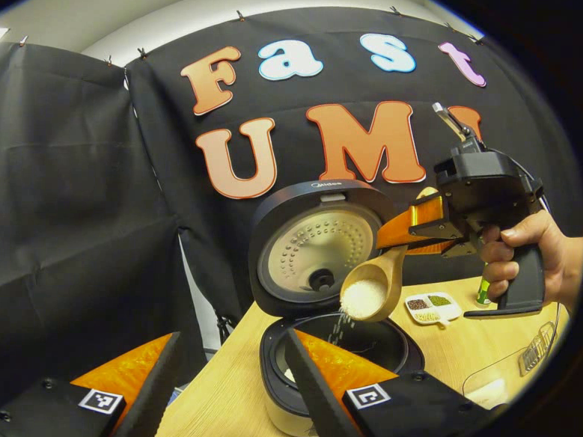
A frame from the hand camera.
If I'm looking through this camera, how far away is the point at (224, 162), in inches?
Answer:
33.8 inches
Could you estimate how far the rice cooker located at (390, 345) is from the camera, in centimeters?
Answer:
30.8 centimeters
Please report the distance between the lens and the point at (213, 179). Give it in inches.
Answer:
35.0 inches
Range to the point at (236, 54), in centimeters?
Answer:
74.0 centimeters
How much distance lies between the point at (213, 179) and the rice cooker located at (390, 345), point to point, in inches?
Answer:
33.2 inches
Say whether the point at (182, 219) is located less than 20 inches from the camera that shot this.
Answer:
No
